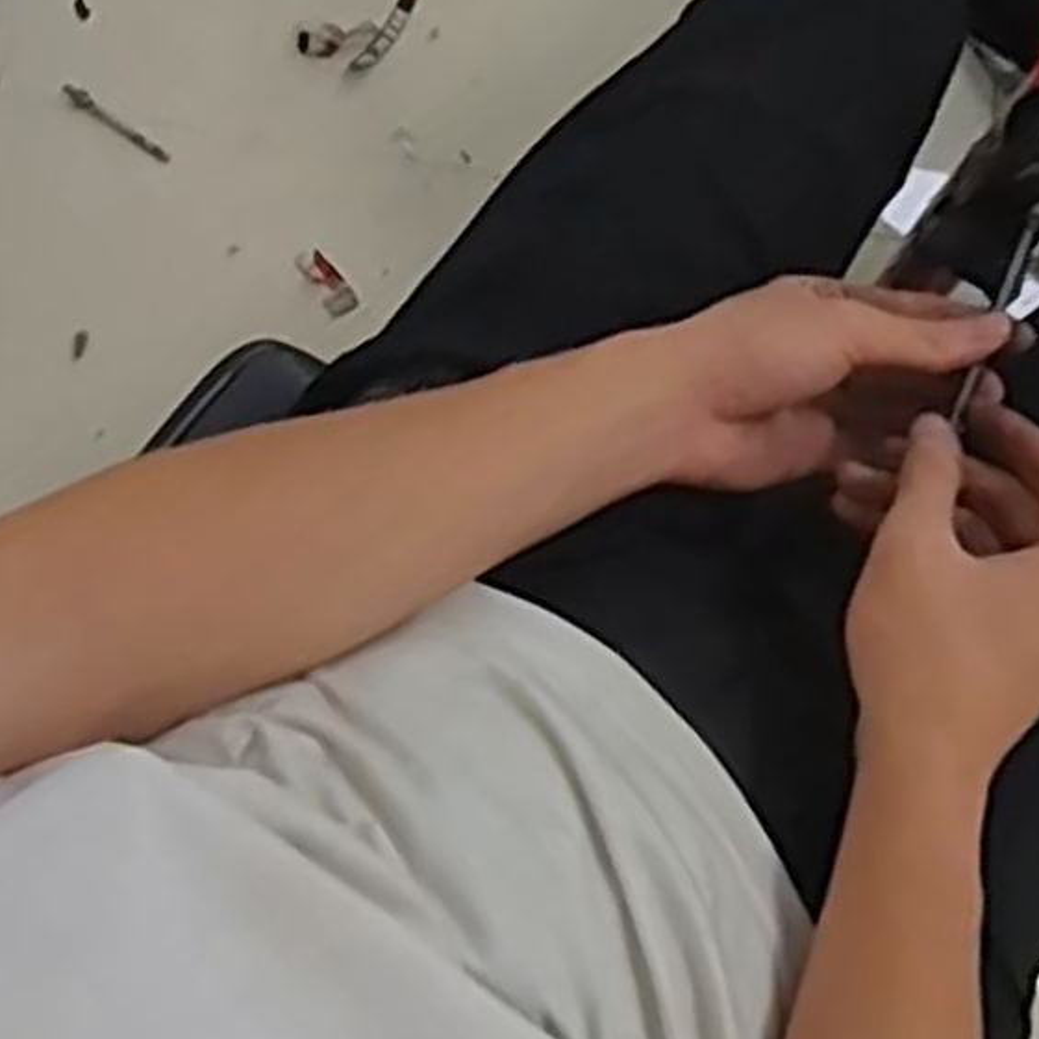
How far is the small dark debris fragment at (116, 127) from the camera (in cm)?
118.8
